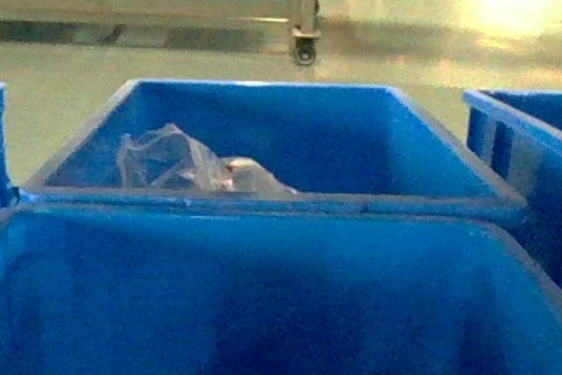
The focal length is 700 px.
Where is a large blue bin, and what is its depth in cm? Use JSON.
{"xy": [407, 168], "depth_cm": 76.7}
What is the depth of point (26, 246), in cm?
44.4
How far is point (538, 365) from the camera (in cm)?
34.3
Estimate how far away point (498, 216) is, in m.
0.462
